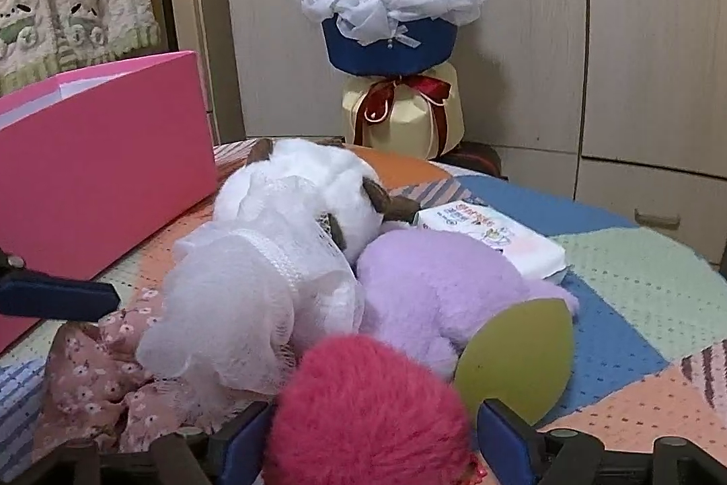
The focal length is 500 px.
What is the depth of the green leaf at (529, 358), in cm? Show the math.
Actual span: about 3.9 cm
Opposite edges: (464, 347), (573, 367)
Apparent span = sqrt((573 - 464)^2 + (367 - 347)^2) = 111 px
Depth = focal length * actual span / apparent span = 500 * 3.9 / 111 = 17.6 cm
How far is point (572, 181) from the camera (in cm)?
88.8
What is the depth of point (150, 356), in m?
0.144
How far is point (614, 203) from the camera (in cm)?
88.2
